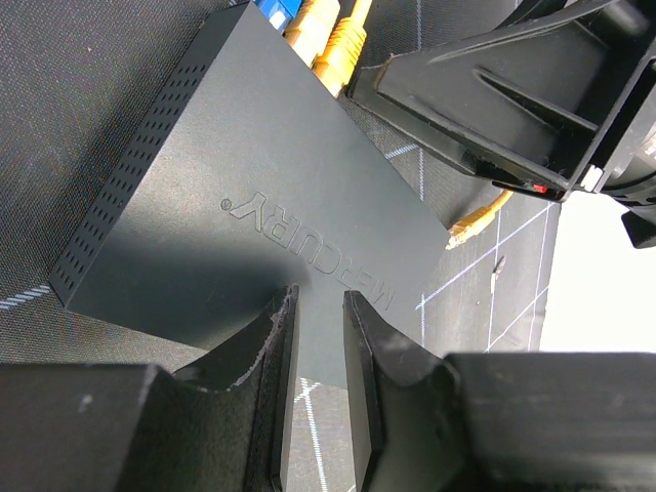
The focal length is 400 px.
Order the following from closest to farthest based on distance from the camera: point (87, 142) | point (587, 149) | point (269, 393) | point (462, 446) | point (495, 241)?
point (462, 446), point (269, 393), point (87, 142), point (587, 149), point (495, 241)

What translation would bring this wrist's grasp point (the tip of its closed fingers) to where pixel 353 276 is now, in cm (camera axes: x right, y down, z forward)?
(1.4, -0.6, 2.5)

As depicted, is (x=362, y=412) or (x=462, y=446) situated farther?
(x=362, y=412)

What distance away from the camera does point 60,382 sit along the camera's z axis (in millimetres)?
33

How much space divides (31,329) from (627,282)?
54.4 centimetres

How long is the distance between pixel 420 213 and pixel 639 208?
0.114 m

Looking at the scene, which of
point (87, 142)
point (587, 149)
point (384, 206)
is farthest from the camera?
point (384, 206)

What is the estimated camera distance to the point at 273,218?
0.138m

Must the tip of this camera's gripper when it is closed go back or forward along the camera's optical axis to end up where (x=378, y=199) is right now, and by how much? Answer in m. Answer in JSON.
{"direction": "forward", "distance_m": 0.023}

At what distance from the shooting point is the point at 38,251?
116 millimetres

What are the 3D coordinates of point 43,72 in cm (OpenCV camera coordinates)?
(-7.6, -4.7, 10.6)

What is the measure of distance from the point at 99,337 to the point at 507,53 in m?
0.173

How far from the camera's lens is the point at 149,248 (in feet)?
0.365

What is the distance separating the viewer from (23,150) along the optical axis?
0.107 meters

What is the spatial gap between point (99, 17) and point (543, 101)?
0.478 ft

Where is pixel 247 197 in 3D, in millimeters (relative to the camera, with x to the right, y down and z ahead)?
(-26, -16, 128)

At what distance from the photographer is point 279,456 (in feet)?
0.287

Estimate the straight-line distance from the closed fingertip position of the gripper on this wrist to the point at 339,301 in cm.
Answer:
2.5

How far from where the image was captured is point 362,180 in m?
0.163

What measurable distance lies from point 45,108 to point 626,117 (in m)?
0.196

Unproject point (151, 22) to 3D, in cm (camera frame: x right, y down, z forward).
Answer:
(-5.4, -6.8, 12.0)

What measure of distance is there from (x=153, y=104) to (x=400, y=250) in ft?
0.399

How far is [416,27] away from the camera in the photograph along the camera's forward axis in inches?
7.81

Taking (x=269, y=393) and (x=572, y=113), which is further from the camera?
(x=572, y=113)

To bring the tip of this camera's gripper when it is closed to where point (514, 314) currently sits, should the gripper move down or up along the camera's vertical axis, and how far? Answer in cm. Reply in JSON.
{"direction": "down", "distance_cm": 4.8}

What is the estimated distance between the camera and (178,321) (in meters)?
0.123

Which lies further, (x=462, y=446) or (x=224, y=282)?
(x=224, y=282)
